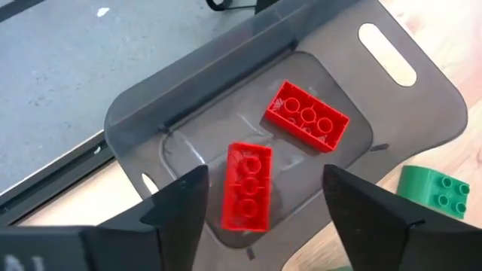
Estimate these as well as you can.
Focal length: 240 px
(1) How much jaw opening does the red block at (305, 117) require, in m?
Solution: I'd put it at 0.035 meters.
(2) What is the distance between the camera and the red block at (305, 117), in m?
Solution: I'd estimate 0.197 meters.
